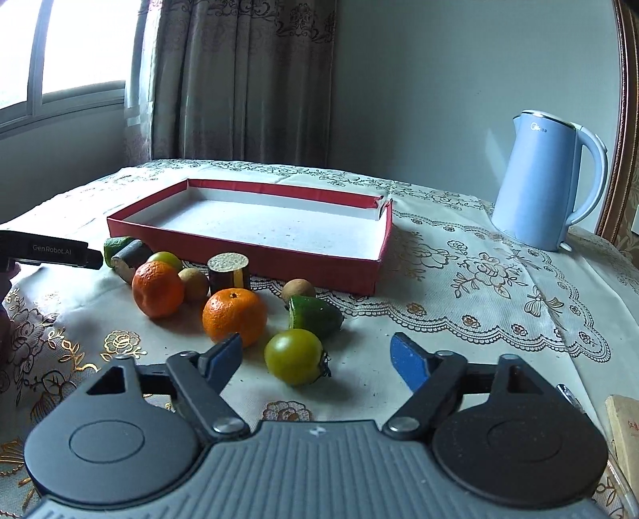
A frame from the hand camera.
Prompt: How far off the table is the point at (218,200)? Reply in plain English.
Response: It's 0.0cm up.

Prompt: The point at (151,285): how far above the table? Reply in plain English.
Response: It's 3.2cm up.

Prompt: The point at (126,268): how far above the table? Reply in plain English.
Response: It's 1.9cm up.

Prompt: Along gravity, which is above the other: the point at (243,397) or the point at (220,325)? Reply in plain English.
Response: The point at (220,325) is higher.

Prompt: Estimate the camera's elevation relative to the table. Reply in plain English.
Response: The camera is at 14.9cm.

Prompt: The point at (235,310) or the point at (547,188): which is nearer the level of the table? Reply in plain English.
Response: It's the point at (235,310).

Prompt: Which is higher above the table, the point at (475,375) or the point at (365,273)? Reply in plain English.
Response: It's the point at (475,375).

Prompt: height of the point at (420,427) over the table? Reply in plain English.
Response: Its height is 9.3cm.

